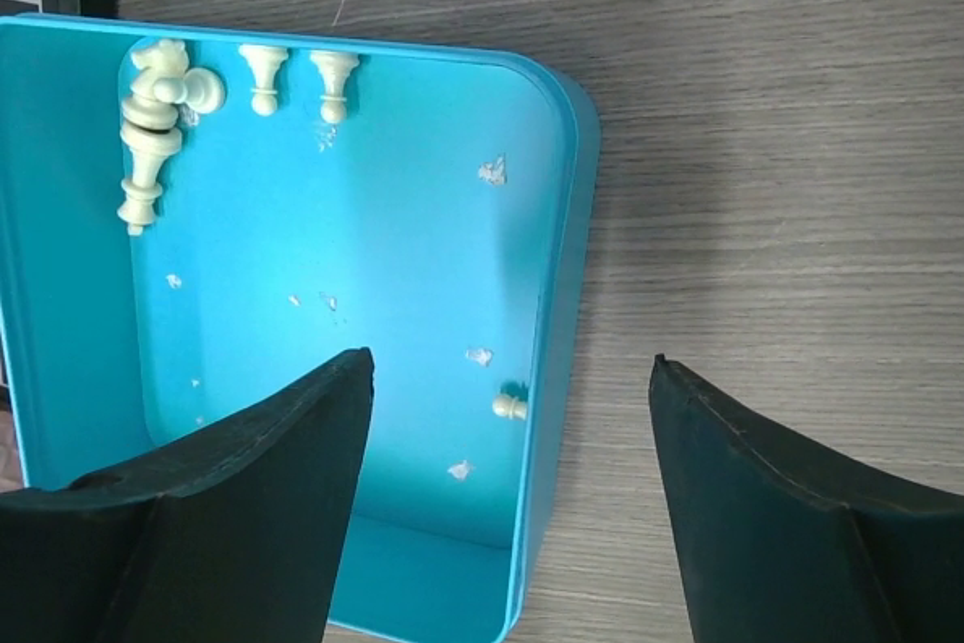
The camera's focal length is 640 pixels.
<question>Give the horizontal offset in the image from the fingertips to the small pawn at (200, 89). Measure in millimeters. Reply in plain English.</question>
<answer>Relative to the jaws, the side-to-side position of the small pawn at (200, 89) is 112 mm left.</answer>
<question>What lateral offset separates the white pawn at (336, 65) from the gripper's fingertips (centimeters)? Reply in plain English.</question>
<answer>For the fingers to line up with the white pawn at (336, 65), the hand should shift 5.8 cm left.</answer>
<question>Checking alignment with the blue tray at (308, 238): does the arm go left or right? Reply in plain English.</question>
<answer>To bring the tool in line with the blue tray at (308, 238), nudge it left.</answer>
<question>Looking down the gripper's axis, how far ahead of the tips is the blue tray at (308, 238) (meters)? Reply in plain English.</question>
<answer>For the fingertips to be even with the blue tray at (308, 238), the arm must advance 0.085 m.</answer>
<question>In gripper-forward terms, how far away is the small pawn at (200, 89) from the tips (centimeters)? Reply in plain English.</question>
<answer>The approach depth from the fingertips to the small pawn at (200, 89) is about 11.6 cm.</answer>
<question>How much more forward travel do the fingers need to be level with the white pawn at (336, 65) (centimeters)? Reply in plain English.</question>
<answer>In the pointing direction, the distance still to close between the jaws and the white pawn at (336, 65) is 10.7 cm.</answer>
